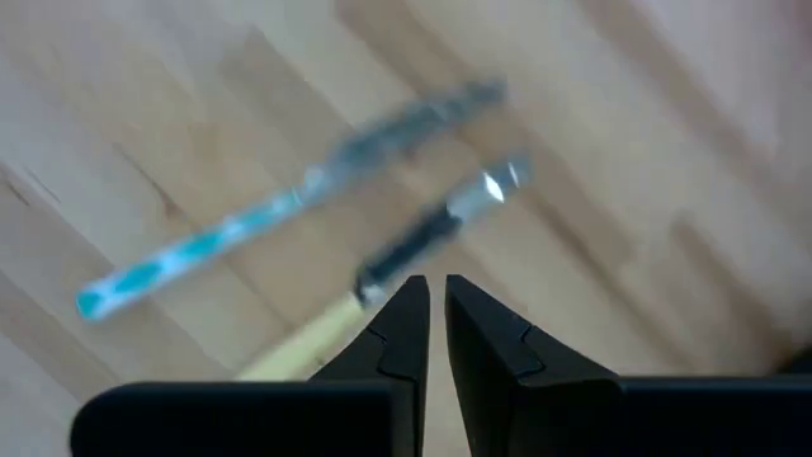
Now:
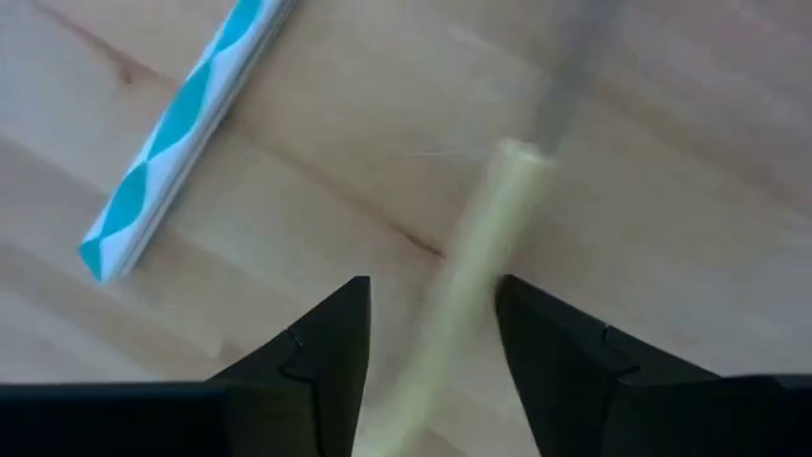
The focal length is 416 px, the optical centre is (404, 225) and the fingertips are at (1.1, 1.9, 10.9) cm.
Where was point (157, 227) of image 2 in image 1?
[145, 298]
